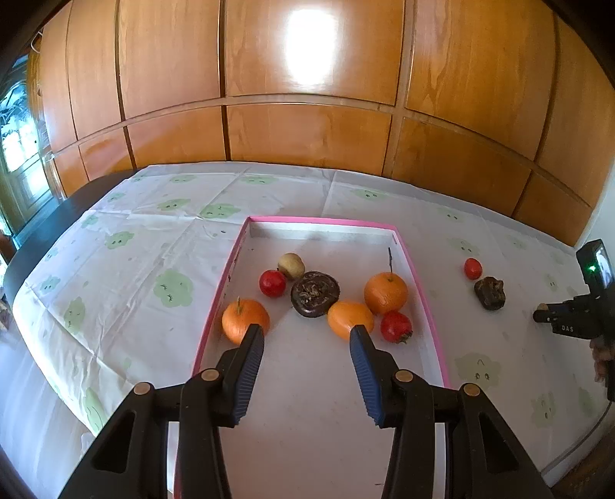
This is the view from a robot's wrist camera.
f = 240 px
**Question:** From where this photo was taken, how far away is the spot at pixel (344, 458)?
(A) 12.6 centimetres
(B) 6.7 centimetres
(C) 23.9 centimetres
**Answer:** A

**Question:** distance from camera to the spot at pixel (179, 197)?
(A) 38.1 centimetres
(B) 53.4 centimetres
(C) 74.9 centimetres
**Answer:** A

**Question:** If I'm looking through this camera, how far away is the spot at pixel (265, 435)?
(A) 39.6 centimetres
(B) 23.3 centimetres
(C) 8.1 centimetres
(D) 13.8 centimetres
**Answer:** D

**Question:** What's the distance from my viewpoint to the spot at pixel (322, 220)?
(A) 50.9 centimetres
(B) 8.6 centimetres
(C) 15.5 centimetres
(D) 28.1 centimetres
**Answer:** D

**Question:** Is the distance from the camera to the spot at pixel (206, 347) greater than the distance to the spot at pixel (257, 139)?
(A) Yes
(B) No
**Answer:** B

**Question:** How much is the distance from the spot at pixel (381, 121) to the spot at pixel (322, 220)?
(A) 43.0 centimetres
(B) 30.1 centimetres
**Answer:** B

